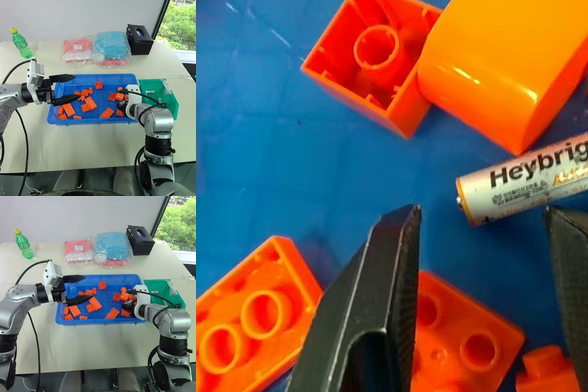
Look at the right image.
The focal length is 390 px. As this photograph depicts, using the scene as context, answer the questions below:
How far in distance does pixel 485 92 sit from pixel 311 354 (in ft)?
0.224

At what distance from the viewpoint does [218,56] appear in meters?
0.156

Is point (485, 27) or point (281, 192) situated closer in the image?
point (485, 27)

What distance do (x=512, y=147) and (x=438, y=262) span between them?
38mm

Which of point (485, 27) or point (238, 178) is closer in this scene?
point (485, 27)

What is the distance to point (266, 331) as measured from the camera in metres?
0.108

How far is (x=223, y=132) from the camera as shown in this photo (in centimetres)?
14.6

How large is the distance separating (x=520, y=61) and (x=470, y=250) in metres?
0.052

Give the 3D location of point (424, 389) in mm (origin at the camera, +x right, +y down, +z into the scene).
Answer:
(8, 48, 95)

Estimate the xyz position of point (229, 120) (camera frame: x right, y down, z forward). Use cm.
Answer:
(-5.9, -2.8, 14.6)

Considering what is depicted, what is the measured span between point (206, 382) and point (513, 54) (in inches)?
4.59

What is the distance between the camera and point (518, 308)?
10.3cm

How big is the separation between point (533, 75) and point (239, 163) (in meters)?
0.102

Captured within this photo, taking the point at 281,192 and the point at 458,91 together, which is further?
the point at 281,192

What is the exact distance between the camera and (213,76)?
154mm

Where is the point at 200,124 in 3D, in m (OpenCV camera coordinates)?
(-0.071, -0.027, 0.149)

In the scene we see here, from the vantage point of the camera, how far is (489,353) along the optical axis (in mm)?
95

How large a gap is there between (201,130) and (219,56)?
31 millimetres

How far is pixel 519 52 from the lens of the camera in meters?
0.088

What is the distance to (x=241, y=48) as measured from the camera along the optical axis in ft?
0.505

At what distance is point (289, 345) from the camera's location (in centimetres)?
10.7
